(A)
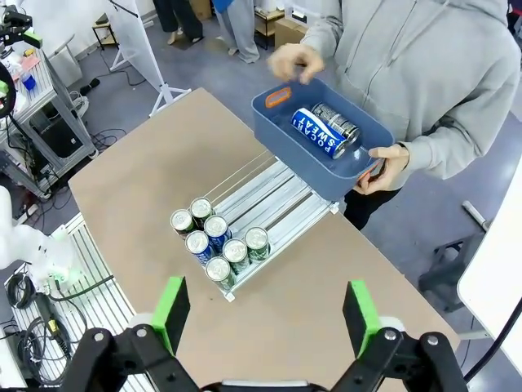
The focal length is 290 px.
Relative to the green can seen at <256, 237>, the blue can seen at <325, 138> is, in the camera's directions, 5.7in right, 8.3in up and 0.7in back.
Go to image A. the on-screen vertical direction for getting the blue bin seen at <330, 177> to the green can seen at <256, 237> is down
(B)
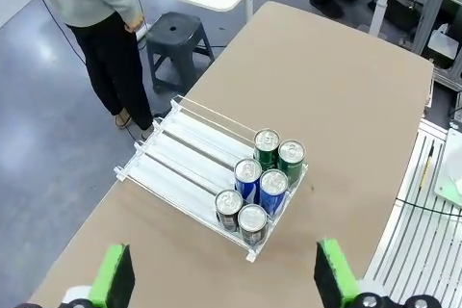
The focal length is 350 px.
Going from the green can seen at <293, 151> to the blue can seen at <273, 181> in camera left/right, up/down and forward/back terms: 1.6in left, 2.1in down and 1.1in back.
